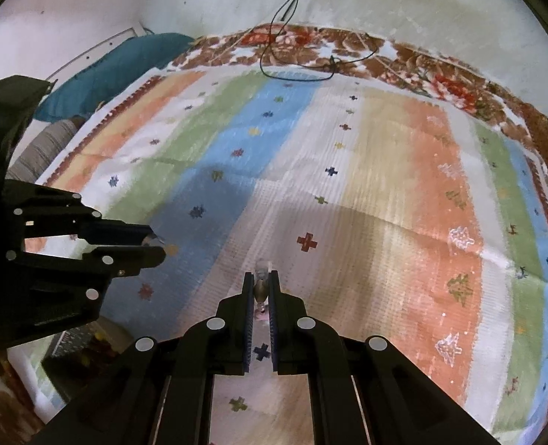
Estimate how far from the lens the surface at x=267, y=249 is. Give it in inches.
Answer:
Approximately 9.3 in.
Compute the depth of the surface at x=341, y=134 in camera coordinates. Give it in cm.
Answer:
Approximately 33.6 cm.
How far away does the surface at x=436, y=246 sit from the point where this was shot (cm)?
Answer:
Approximately 21.7 cm.
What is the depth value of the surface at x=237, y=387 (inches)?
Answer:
Approximately 6.4 in.
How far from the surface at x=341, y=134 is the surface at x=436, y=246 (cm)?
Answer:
Approximately 22.1 cm.
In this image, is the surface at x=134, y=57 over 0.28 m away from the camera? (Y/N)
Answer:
Y.
